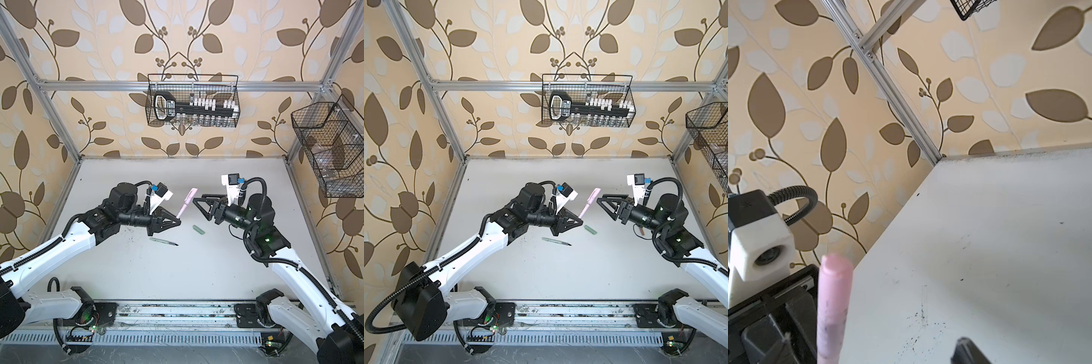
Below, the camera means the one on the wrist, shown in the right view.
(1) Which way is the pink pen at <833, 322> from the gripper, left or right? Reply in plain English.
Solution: To reach the pink pen at <833, 322>, the hand has to go left.
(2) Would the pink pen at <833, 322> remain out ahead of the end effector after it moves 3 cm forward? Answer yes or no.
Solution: no
